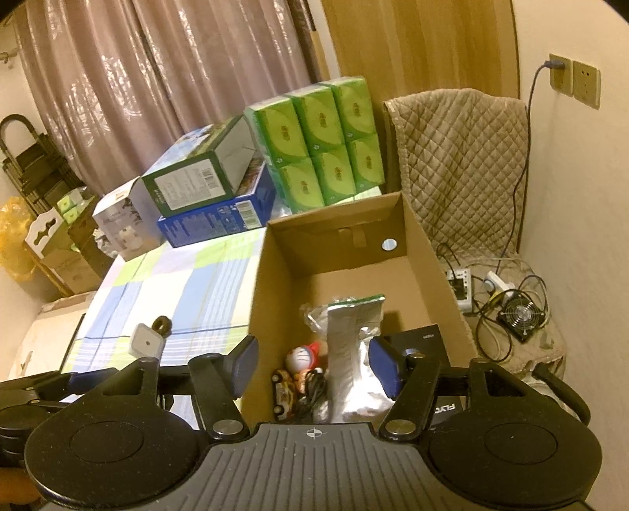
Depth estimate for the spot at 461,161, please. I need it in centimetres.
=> Looks like 66.2 cm.
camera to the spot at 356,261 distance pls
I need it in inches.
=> That's 19.7 in.
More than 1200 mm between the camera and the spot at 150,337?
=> no
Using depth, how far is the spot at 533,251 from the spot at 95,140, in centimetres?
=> About 231.9 cm, straight-line.
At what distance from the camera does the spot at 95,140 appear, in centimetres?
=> Approximately 136.7 cm.
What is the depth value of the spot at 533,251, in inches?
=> Looks like 28.5 in.
